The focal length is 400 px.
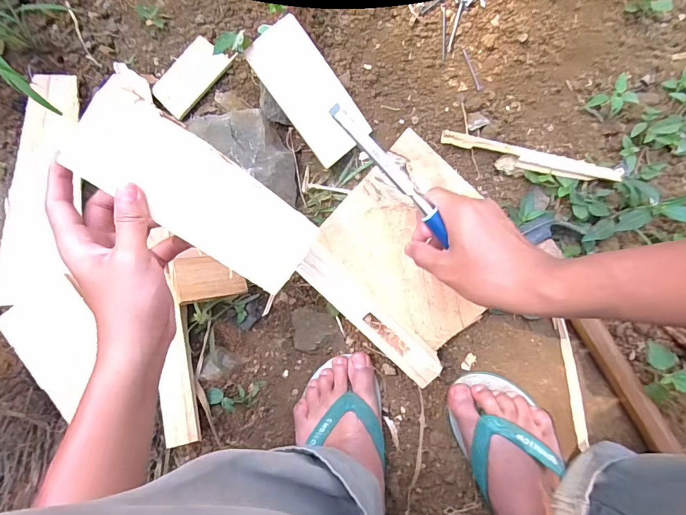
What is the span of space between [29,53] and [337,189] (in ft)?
1.67

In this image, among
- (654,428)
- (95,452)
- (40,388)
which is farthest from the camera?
(40,388)

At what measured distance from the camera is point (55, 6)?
556 mm

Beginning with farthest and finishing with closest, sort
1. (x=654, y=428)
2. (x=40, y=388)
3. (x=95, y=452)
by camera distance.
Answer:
(x=40, y=388), (x=654, y=428), (x=95, y=452)

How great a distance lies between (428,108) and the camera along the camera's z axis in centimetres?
46.2

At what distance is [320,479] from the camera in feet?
0.96

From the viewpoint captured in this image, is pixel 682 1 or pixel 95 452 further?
pixel 682 1

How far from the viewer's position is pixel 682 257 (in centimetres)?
21.1

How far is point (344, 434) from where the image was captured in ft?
1.44

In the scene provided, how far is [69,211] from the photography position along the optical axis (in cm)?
30.7

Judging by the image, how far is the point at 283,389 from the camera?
0.50 m

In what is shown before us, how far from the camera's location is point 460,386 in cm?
45.8

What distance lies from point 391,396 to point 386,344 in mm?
92

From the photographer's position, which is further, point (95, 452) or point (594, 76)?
point (594, 76)

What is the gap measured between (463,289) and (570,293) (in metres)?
0.08

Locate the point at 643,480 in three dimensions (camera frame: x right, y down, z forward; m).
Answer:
(0.232, 0.172, 0.306)

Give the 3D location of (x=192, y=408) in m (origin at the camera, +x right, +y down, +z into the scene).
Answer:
(-0.172, 0.172, 0.455)

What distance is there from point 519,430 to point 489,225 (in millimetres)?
258

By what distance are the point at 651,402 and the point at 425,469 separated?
0.25 m

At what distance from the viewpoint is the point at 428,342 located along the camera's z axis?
466 millimetres

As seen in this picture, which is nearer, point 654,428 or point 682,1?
point 654,428

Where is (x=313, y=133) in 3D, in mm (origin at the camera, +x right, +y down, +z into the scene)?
(-34, -146, 466)

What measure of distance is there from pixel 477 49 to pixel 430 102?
7.6 cm
